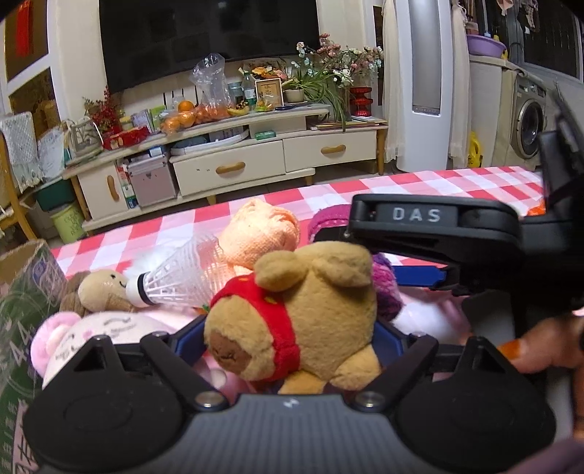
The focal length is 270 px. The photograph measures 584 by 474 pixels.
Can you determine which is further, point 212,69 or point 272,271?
point 212,69

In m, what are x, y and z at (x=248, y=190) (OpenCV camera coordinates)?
(-0.222, -0.337, 1.378)

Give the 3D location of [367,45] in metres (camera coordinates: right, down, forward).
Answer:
(0.459, -1.262, 1.228)

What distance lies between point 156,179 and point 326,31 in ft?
4.051

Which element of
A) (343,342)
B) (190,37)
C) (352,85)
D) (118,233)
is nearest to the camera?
(343,342)

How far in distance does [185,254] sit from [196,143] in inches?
48.39

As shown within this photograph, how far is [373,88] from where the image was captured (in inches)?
53.36

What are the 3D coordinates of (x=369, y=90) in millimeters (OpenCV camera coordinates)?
(463, -969, 1339)

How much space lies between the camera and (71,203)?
1.109 meters

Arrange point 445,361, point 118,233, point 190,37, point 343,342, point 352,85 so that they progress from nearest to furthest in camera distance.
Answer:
point 445,361 < point 343,342 < point 118,233 < point 190,37 < point 352,85

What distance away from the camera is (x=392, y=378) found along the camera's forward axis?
2.65 inches

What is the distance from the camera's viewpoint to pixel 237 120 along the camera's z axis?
1.108 meters

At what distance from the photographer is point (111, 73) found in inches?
37.01

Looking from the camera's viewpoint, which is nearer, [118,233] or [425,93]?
[118,233]

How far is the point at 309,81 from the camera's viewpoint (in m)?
1.229

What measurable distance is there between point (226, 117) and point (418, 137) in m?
0.992

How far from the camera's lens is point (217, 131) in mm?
1201

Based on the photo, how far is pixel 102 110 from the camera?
1032 mm

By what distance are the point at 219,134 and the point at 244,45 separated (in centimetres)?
52.1

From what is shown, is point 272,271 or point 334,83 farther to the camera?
point 334,83

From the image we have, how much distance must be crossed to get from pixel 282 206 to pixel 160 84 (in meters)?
1.313

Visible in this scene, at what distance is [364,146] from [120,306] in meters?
1.418

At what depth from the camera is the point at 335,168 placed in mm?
1465
